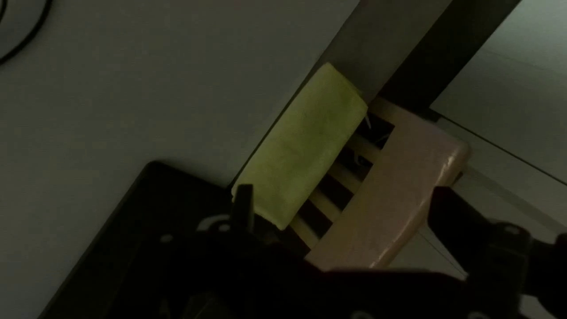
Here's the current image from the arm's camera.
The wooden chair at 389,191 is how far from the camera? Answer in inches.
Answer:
Approx. 19.4 inches.
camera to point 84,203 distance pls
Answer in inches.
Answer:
Approx. 14.1 inches.
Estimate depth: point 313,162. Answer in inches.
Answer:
Approx. 16.8 inches.
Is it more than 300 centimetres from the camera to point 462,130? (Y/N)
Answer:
N.
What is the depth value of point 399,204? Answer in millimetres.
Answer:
Approx. 483 millimetres.
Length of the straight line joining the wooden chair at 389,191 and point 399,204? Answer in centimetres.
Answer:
Approx. 2.4 centimetres.
